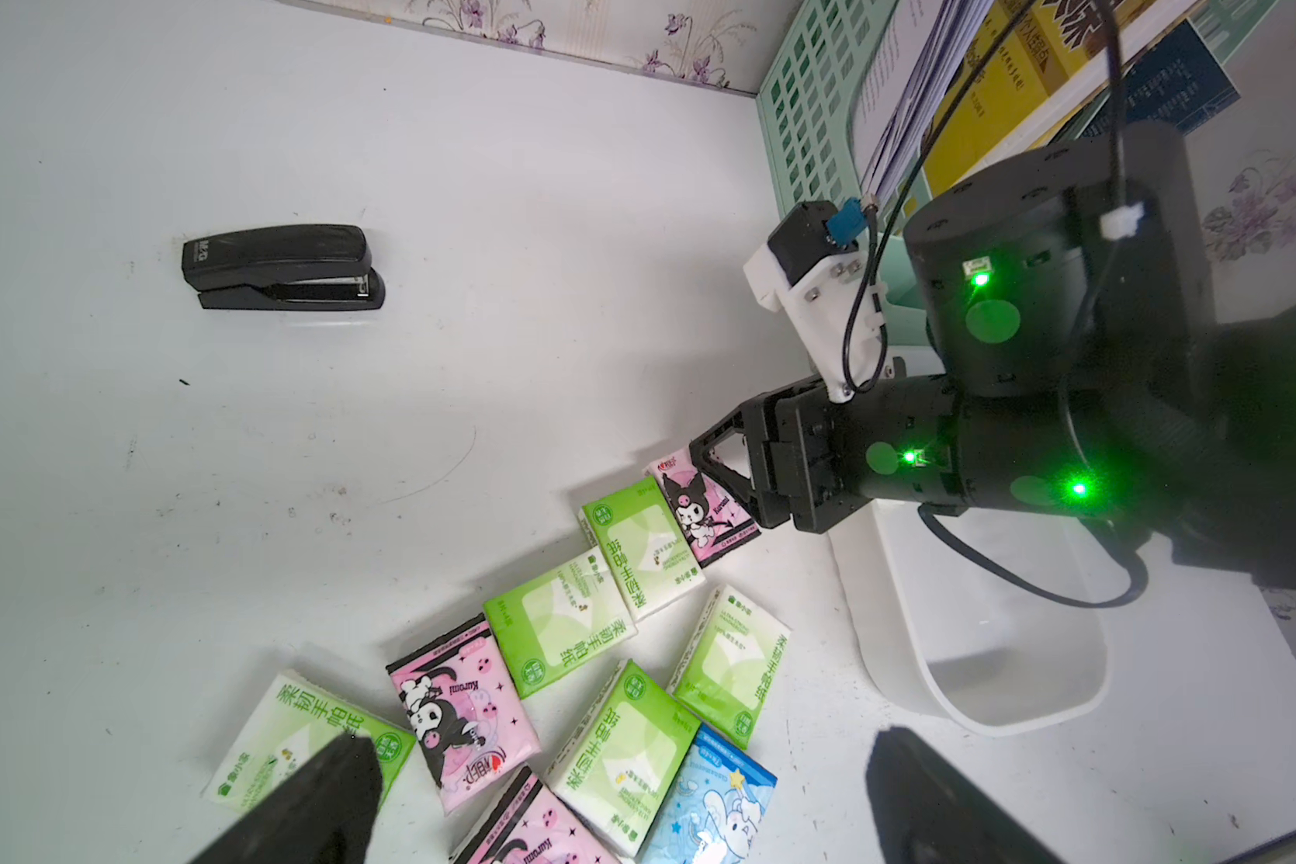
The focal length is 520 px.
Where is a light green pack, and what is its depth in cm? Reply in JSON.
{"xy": [732, 657], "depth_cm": 31.0}
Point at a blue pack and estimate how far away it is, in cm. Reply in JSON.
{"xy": [701, 839], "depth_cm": 27.2}
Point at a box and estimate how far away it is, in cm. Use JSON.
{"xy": [618, 761], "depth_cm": 27.5}
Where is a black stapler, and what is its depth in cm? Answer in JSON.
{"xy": [303, 266], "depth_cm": 31.5}
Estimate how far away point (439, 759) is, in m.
0.256
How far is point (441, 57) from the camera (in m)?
0.459
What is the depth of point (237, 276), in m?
0.311
